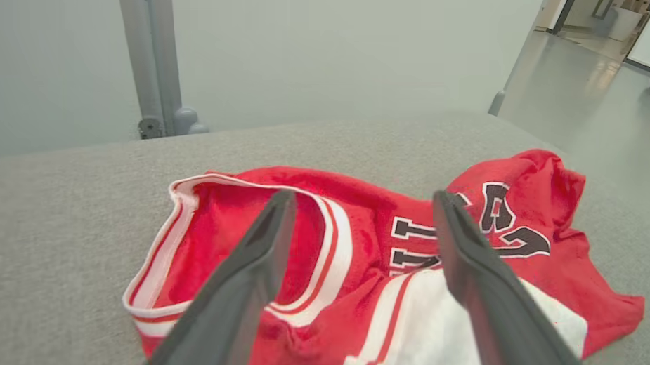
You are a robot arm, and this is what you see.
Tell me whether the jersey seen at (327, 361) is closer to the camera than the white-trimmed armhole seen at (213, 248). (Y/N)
Y.
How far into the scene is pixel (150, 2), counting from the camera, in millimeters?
Around 550 millimeters.
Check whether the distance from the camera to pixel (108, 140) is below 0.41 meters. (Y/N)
N.
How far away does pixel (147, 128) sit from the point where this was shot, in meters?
Around 0.657 meters.
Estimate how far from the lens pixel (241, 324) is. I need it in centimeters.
Around 7.1 centimeters.
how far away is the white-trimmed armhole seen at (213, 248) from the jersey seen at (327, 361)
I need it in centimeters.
Around 12.2 centimeters.
